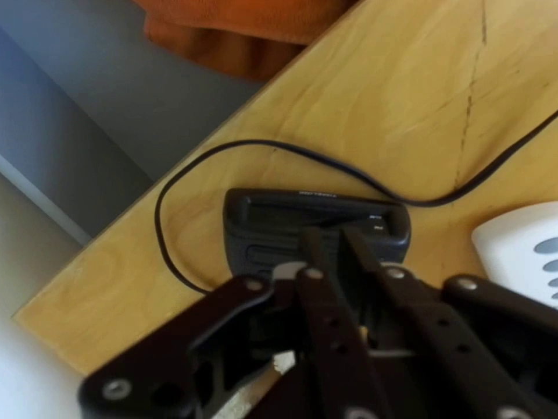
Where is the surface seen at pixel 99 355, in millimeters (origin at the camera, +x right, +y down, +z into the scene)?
(-131, 106, 301)

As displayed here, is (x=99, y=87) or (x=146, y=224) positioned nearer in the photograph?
(x=146, y=224)

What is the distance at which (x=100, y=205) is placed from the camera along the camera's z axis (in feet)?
1.245

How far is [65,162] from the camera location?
0.376 m

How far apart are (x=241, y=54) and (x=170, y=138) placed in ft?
0.416

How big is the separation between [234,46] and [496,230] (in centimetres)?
27.8

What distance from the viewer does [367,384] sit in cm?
7.7

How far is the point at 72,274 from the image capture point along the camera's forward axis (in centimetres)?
27.5

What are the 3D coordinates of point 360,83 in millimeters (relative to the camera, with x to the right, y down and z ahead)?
(42, -65, 224)

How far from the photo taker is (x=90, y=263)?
0.890ft

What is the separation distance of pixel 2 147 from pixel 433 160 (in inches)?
12.36

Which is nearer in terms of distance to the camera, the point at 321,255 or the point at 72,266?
the point at 321,255

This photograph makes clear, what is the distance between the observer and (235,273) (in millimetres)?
232

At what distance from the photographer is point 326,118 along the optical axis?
23.1 centimetres

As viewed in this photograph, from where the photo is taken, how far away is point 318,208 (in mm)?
237

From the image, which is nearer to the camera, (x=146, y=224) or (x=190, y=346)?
(x=190, y=346)

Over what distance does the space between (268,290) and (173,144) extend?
15.27 inches

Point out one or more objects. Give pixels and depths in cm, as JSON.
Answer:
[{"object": "curved white plastic gadget", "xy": [525, 251], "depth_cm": 22.9}]
